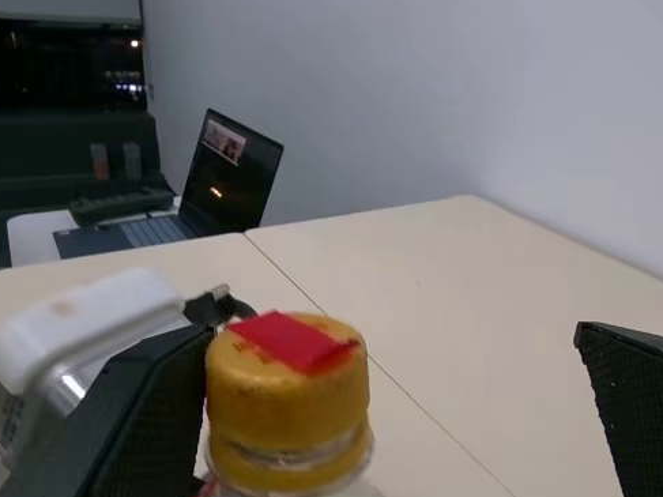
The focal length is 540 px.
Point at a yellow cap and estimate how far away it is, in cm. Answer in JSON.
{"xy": [290, 432], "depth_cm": 8.3}
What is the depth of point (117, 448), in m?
0.062
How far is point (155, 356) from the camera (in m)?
0.076
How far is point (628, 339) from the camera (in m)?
0.087
